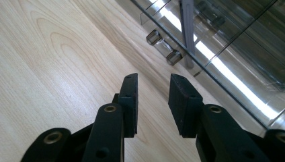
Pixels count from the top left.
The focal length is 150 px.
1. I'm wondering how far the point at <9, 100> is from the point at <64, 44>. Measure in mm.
Around 86 millimetres.
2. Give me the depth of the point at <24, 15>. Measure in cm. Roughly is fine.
Roughly 19 centimetres.
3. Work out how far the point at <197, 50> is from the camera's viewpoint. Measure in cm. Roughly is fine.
Roughly 17 centimetres.
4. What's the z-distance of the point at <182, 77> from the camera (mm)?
94 millimetres, roughly.
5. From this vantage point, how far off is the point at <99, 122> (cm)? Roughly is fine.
6 centimetres.
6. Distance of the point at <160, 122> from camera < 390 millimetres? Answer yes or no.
yes
